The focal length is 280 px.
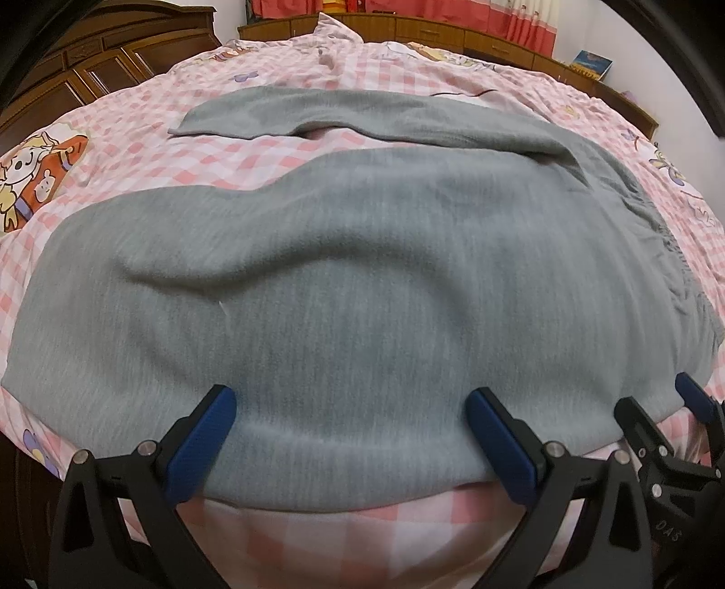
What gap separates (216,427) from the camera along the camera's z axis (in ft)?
0.27

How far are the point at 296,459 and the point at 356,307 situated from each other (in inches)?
2.32

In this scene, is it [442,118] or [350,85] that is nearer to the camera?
[442,118]

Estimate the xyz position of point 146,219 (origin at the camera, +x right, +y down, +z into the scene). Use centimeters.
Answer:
(-11.3, -5.0, 11.7)

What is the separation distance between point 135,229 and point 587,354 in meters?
0.24

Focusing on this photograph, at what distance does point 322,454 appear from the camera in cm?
8.7

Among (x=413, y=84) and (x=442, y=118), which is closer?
(x=442, y=118)

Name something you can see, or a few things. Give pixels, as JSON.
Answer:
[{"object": "dark wooden wardrobe", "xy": [81, 68]}]

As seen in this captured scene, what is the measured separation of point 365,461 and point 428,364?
4.1cm

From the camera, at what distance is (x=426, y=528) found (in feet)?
0.24

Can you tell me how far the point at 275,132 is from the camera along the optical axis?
0.21 meters

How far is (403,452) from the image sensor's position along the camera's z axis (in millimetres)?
87

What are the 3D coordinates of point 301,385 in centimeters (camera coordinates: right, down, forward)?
(-1.7, 2.7, 9.5)

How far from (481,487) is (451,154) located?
0.524 feet

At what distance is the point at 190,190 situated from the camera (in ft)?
0.43

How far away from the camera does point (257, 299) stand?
0.10 meters

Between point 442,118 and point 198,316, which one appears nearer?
point 198,316

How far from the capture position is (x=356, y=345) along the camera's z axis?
0.10 meters
